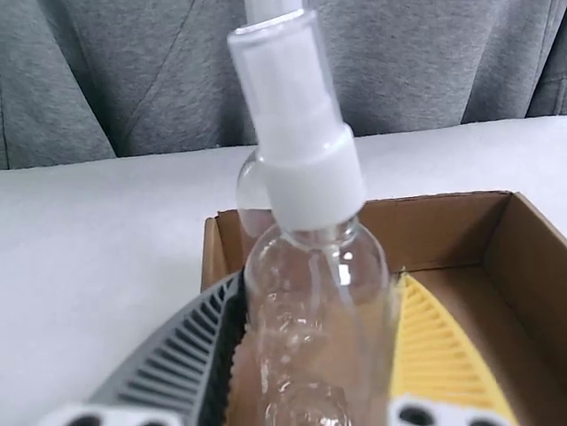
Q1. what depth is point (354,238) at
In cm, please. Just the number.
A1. 10.6

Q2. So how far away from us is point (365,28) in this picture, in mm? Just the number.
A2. 364

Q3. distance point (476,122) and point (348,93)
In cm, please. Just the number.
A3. 14.3

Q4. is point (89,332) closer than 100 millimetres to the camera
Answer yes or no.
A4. No.

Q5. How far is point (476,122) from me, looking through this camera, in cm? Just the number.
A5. 42.6

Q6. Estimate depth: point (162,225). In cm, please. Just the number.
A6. 31.6

